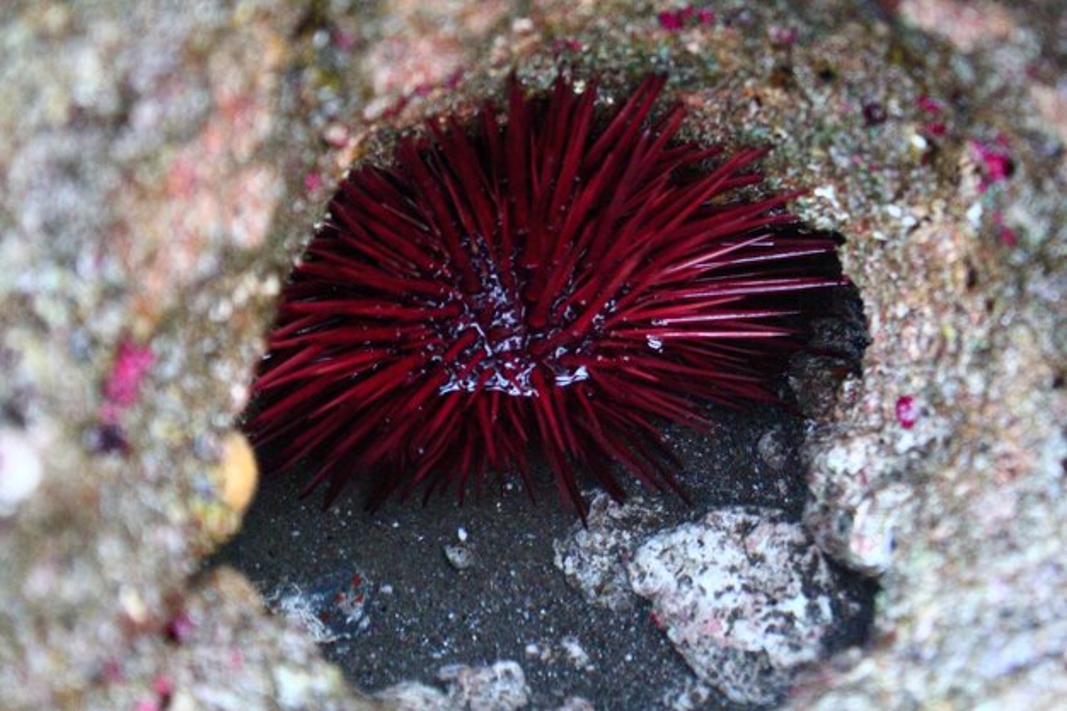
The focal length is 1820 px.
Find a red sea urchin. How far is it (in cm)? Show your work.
Pixel: (530, 302)
Endpoints: (254, 389), (832, 241)
Size in the image = √((832 − 254)² + (389 − 241)²) = 597 px
True size ≈ 14.5 cm
Depth = focal length × true size ÷ size in the image = 1820 × 14.5 ÷ 597 = 44.2 cm
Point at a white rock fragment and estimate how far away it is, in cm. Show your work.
Pixel: (738, 599)
Endpoints: (663, 532), (808, 662)
Size in the image = √((808 − 663)² + (662 − 532)²) = 195 px
True size ≈ 4.6 cm
Depth = focal length × true size ÷ size in the image = 1820 × 4.6 ÷ 195 = 42.9 cm
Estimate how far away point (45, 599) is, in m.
0.34
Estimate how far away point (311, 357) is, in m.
0.43
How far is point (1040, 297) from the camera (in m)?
0.39
